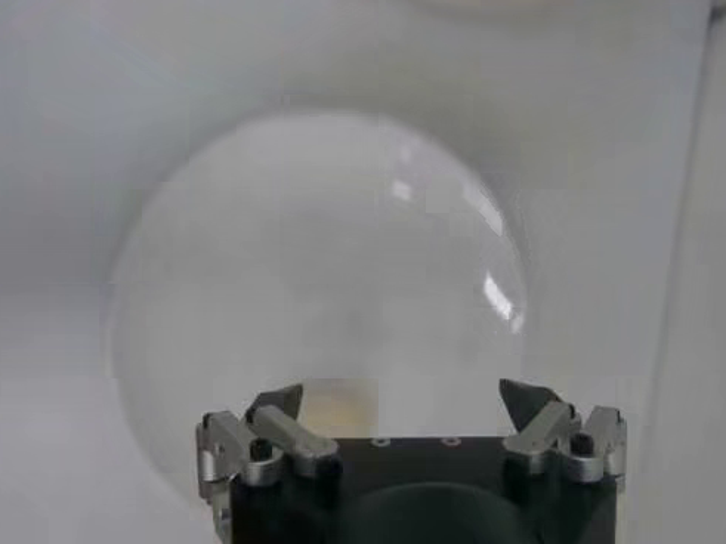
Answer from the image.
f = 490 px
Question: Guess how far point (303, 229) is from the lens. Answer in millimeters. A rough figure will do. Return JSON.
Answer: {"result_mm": 364}

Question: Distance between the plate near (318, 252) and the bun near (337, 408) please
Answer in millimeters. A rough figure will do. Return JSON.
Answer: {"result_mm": 122}

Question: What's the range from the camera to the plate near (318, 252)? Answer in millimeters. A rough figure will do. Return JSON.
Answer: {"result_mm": 368}

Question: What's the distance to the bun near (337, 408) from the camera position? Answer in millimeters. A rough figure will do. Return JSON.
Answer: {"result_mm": 377}

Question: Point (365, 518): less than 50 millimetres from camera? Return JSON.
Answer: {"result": false}

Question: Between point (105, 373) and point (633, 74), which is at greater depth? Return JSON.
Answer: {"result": "point (633, 74)"}

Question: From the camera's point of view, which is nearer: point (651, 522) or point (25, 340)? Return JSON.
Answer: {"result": "point (25, 340)"}

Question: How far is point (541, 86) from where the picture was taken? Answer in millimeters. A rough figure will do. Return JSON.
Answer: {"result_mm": 426}

